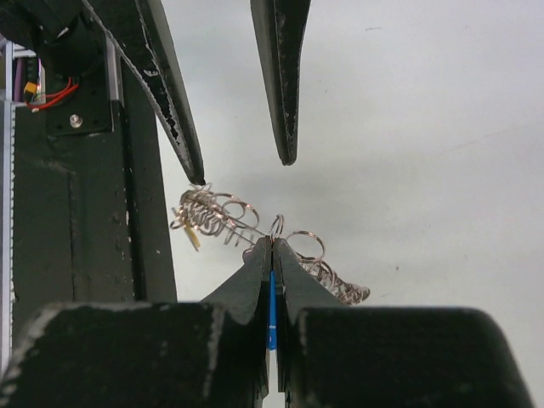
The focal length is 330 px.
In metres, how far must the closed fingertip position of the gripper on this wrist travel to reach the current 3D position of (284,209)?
0.240

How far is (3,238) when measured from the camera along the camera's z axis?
35.0cm

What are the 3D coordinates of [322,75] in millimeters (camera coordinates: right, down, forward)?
(62, -175, 443)

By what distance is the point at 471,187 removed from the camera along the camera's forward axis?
41.8cm

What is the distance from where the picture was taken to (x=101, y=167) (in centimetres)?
37.9

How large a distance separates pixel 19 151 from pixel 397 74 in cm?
48.2

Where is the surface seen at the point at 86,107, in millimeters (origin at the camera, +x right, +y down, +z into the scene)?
(-225, -117, 391)

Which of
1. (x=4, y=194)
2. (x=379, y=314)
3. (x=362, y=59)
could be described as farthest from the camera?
(x=362, y=59)

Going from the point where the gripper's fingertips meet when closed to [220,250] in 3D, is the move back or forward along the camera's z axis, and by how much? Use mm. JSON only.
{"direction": "forward", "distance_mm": 223}

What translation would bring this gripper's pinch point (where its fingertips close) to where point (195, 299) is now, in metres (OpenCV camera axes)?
(-0.086, 0.084, 0.208)

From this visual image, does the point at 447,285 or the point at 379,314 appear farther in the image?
the point at 447,285

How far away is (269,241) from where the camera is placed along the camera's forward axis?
13.5cm

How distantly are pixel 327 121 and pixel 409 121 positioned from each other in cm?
11.0

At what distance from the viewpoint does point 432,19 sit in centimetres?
48.6

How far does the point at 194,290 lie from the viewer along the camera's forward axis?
360 millimetres

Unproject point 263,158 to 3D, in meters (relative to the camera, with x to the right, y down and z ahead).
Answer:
(-0.016, -0.057, 0.403)

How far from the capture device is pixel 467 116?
0.446 meters

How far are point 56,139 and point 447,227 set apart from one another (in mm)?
475

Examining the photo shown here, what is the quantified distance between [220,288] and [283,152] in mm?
58

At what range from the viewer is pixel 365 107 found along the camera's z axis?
0.436 m

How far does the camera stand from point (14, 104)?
390 mm

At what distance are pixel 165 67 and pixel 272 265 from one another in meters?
0.069

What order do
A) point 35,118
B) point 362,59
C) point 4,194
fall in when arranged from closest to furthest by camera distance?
point 4,194 < point 35,118 < point 362,59

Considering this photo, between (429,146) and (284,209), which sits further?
(429,146)

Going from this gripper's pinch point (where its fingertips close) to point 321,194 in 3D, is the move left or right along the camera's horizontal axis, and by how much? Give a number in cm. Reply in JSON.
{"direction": "right", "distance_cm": 5.6}

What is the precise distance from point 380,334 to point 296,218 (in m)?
0.355

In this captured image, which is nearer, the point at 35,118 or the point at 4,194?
the point at 4,194
